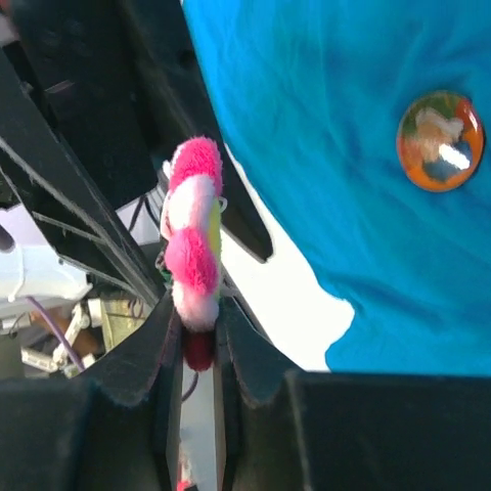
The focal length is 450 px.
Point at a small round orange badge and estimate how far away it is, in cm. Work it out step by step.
Pixel: (441, 135)
Edges: (418, 99), (460, 183)
Span in pixels = sqrt((460 - 418)^2 + (183 - 99)^2) = 94 px
Real span ≈ 4.3 cm
Depth = focal length * real span / span in pixels = 450 * 4.3 / 94 = 20.6 cm
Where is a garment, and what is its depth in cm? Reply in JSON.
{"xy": [486, 273], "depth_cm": 18.6}
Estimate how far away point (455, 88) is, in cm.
18.3
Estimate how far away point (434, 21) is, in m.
0.188
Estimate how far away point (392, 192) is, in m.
0.228
